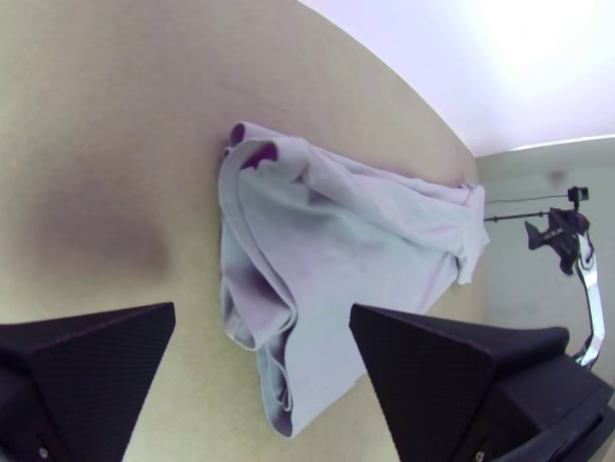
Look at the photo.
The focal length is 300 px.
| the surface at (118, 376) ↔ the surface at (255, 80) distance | 7.1 inches |
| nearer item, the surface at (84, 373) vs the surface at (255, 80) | The surface at (84, 373) |
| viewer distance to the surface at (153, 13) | 4.7 inches |
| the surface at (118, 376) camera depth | 2.3 inches |
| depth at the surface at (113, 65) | 4.1 inches |
